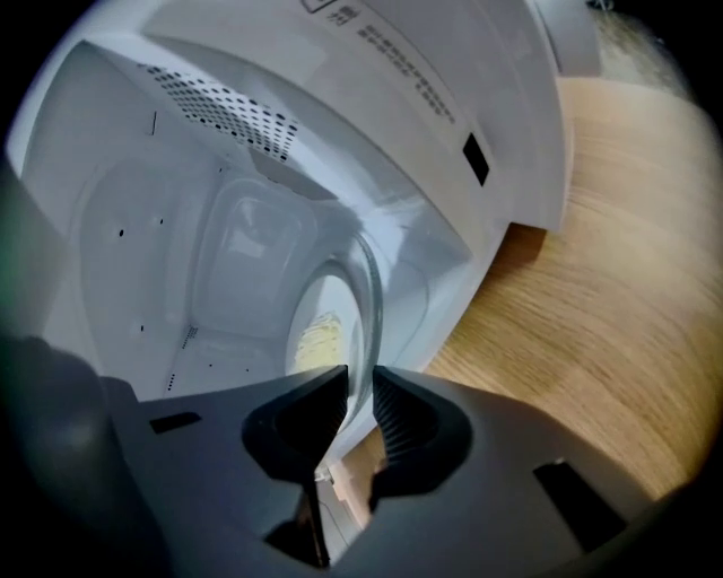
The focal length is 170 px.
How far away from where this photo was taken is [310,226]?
25.7 cm

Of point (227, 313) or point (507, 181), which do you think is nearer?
point (507, 181)

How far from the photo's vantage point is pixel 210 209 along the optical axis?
18.7 cm

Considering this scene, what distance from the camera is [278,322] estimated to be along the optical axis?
301 millimetres

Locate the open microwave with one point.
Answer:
(203,226)

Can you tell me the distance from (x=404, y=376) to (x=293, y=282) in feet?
0.830

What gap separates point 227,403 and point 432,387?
8.8 centimetres

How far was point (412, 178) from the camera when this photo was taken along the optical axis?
4.6 centimetres

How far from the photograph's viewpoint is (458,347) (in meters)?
0.120

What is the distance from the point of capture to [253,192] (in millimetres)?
207

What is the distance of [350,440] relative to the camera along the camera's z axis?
125 millimetres

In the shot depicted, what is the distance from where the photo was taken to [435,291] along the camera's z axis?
9.8 cm

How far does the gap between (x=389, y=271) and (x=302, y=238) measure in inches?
7.59

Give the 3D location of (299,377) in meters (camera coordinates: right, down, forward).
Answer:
(-0.034, 0.050, 0.084)

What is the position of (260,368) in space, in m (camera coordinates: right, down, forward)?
(-0.188, 0.153, 0.270)

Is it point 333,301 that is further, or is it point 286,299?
point 286,299

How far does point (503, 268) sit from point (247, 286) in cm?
33.8

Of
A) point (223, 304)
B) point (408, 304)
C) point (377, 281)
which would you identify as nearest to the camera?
point (408, 304)
